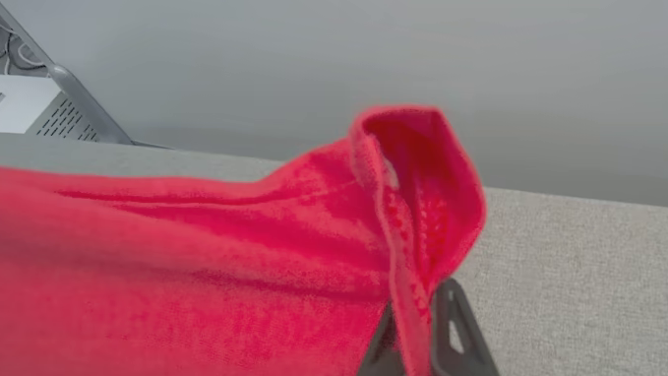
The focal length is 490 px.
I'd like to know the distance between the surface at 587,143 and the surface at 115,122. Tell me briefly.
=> Looks like 778 mm.
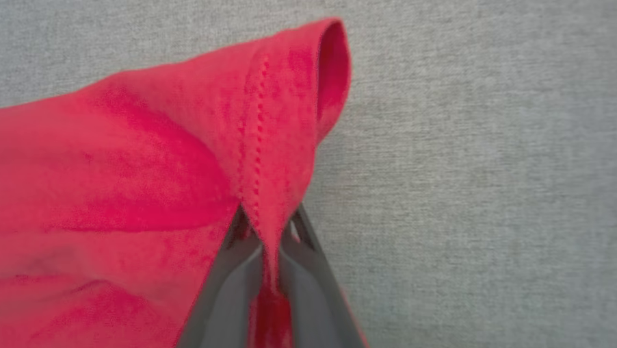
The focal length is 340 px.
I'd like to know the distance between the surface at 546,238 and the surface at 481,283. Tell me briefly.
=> Looks like 28 mm.
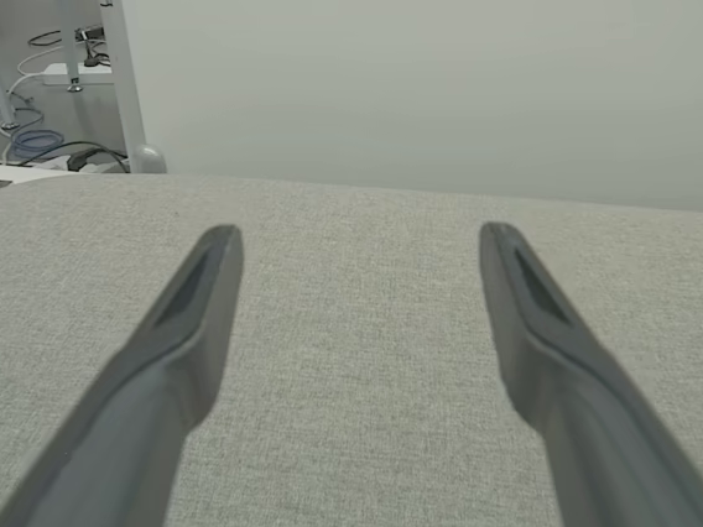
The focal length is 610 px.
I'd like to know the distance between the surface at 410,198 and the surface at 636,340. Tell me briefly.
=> Looks like 196 mm.
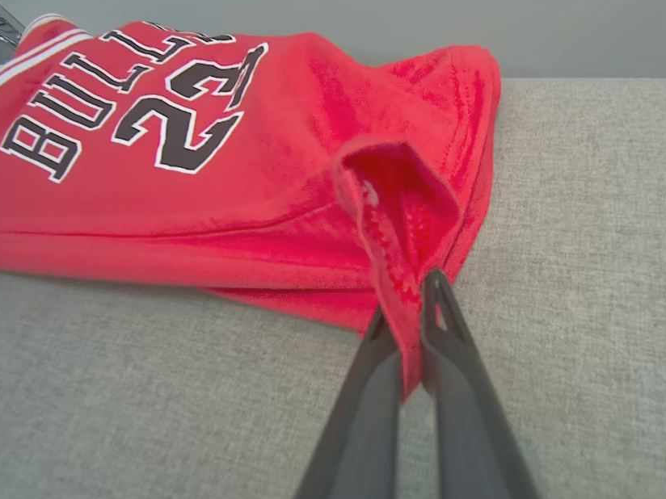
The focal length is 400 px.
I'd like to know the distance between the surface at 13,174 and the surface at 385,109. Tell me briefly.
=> Looks like 196 mm.
